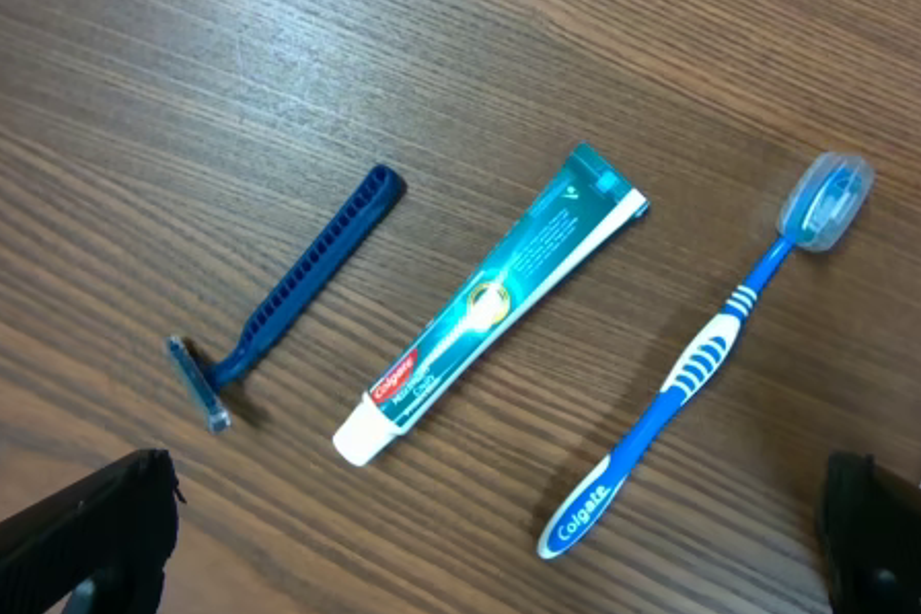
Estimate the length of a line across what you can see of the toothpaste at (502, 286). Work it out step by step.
True span ≈ 14.5 cm
Edge pixels: (338, 451), (616, 173)
Apparent span = sqrt((616 - 338)^2 + (451 - 173)^2) = 393 px
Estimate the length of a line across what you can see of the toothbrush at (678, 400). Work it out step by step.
True span ≈ 17.8 cm
Edge pixels: (571, 547), (858, 156)
Apparent span = sqrt((858 - 571)^2 + (547 - 156)^2) = 485 px
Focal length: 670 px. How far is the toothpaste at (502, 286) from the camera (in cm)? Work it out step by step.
Depth = focal length * true span / apparent span = 670 * 14.5 / 393 = 24.7 cm
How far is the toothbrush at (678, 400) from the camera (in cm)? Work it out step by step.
Depth = focal length * true span / apparent span = 670 * 17.8 / 485 = 24.6 cm
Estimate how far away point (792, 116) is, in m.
0.253
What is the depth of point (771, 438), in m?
0.257
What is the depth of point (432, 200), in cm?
25.7
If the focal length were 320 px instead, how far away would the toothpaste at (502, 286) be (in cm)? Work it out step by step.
Depth = focal length * true span / apparent span = 320 * 14.5 / 393 = 11.8 cm
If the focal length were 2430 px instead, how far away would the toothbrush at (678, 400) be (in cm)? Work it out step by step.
Depth = focal length * true span / apparent span = 2430 * 17.8 / 485 = 89.2 cm
